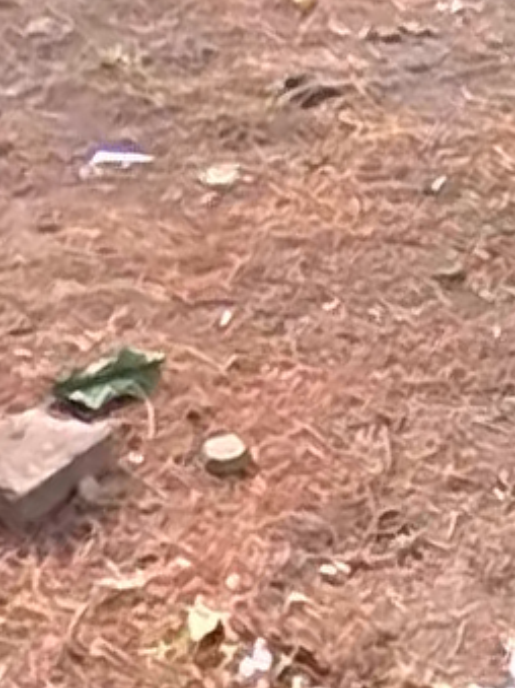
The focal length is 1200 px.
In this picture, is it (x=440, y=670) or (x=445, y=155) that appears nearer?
(x=440, y=670)

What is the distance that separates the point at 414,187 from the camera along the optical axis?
7.146ft

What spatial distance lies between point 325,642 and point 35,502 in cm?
37.8

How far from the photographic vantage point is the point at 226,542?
128.5cm

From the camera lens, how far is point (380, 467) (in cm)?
142.7

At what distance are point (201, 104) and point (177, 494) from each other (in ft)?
4.775

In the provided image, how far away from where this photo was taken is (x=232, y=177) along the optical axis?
2.299 m

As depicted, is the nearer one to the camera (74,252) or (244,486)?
(244,486)

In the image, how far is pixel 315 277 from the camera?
6.174 feet

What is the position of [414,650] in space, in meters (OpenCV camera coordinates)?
(0.152, 0.294, 1.153)

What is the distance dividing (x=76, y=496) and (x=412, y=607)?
0.402 metres

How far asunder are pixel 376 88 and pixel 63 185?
2.945ft

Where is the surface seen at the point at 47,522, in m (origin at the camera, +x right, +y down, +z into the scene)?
(-0.225, 0.192, 1.330)

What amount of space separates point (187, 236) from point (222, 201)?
0.618ft

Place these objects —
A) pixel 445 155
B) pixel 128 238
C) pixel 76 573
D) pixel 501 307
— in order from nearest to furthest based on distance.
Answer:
pixel 76 573, pixel 501 307, pixel 128 238, pixel 445 155

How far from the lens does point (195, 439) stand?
1.468 meters

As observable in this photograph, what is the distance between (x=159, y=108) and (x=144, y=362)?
4.043 ft

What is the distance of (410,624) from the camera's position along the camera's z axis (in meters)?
1.187

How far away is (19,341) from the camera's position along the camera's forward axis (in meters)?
1.720

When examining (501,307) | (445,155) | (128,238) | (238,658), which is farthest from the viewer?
(445,155)

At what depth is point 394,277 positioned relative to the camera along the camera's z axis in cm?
188.3

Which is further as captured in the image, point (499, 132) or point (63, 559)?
point (499, 132)

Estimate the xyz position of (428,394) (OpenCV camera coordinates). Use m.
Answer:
(0.228, 0.067, 1.582)
